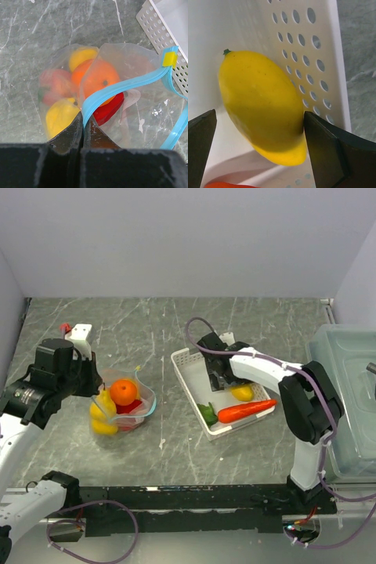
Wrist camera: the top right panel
Question: how far from the yellow lemon at [264, 106] are the gripper tips right now
(Unit: cm)
Answer: About 4 centimeters from the yellow lemon at [264, 106].

